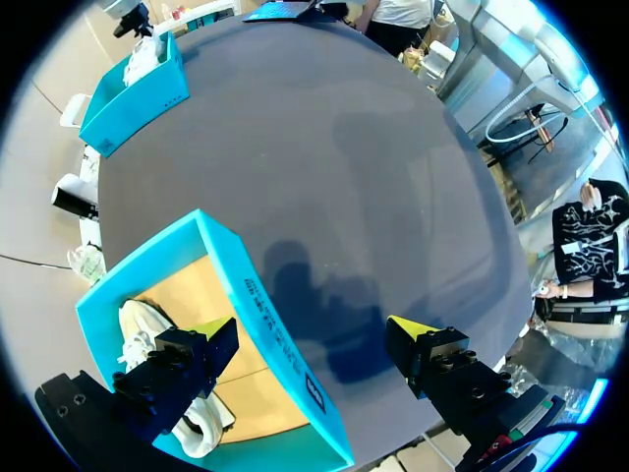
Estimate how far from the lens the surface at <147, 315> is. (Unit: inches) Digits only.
9.4
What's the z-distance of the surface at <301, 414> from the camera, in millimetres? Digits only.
275
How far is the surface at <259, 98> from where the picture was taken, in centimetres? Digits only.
37.4
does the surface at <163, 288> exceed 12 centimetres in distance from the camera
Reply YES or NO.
YES
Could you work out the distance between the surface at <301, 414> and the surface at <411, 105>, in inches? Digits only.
28.5
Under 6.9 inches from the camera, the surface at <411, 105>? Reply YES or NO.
NO
